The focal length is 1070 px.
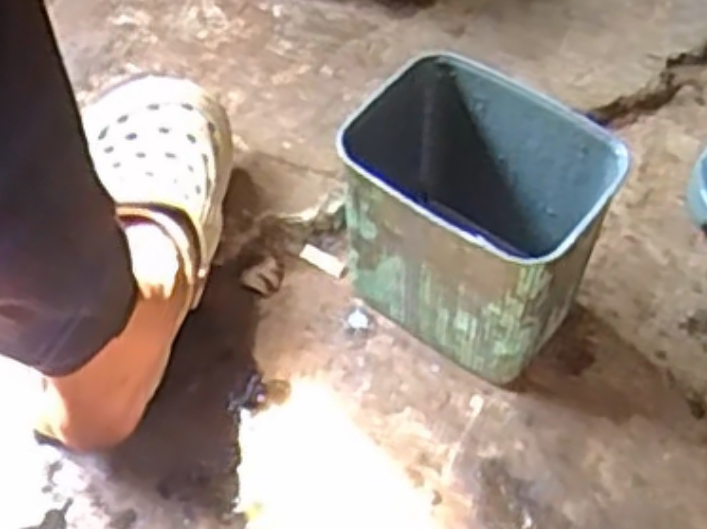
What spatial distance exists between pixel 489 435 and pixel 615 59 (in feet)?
1.229

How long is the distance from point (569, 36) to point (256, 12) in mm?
280

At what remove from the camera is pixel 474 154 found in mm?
743

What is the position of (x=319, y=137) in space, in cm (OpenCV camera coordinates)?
(-2.8, -10.3, 86.4)

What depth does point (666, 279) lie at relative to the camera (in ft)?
2.612

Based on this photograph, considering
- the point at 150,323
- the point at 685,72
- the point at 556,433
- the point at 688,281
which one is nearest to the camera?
the point at 150,323

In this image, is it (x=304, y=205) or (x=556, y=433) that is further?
(x=304, y=205)

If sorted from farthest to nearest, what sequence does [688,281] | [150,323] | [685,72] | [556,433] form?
[685,72] → [688,281] → [556,433] → [150,323]

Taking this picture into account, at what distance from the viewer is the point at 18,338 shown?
1.746 ft

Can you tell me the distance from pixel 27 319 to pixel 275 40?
481mm

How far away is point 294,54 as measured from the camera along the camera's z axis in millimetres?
920

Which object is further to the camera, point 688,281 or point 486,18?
point 486,18

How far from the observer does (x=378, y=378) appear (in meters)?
0.743

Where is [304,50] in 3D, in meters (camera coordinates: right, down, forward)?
(-0.043, -0.187, 0.924)

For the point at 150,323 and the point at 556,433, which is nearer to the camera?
the point at 150,323

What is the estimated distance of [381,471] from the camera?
70.4cm

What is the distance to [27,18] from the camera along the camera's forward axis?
40.9 cm

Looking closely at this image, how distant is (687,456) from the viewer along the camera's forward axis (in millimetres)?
717

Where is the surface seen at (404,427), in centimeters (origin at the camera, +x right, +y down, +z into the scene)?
(3.4, 11.0, 72.4)

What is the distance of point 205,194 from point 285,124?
0.153 meters

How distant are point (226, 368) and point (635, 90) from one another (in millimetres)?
414

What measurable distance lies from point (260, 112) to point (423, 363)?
265mm

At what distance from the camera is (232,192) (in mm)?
828
